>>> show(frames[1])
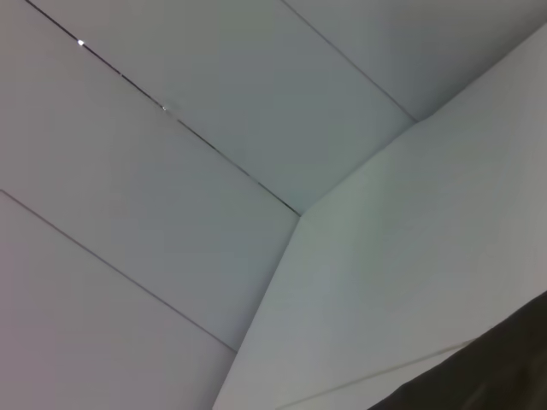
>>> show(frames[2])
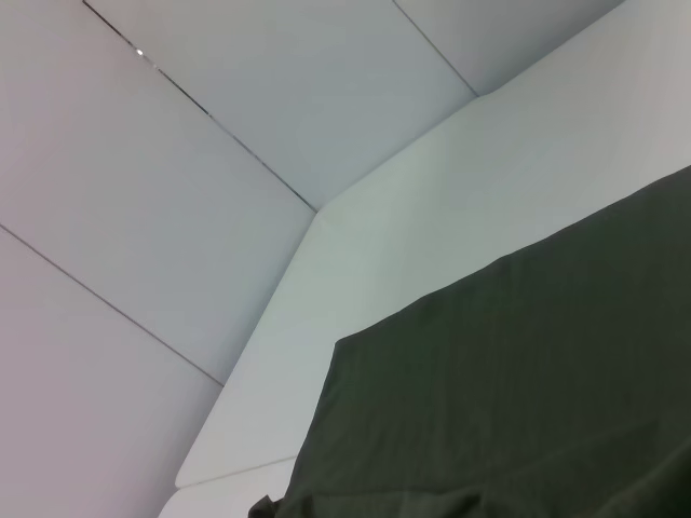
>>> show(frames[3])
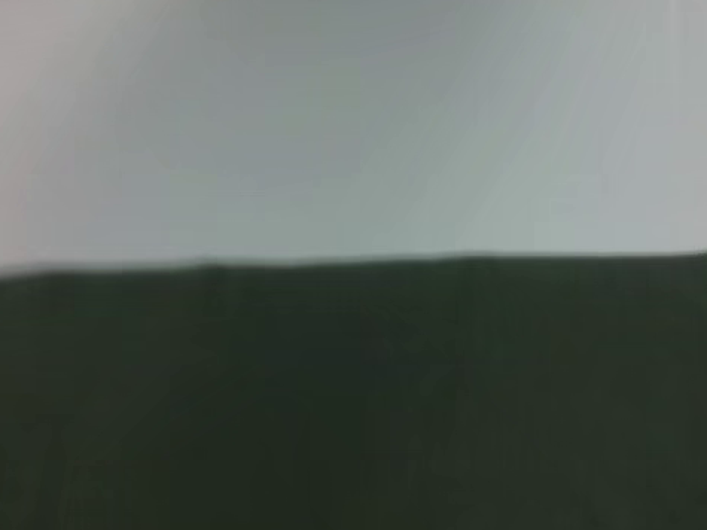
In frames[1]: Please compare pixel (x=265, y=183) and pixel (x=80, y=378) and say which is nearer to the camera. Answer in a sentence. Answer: It looks like pixel (x=80, y=378) is nearer.
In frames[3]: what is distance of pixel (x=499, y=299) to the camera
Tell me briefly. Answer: Around 45.6 cm.
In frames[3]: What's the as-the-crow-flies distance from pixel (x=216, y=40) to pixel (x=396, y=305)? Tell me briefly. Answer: Somewhere around 42.3 cm.
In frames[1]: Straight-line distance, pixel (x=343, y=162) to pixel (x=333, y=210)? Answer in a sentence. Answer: It's about 12.4 cm.
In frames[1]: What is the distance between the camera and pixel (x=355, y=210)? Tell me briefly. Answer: Depth: 101.6 cm.
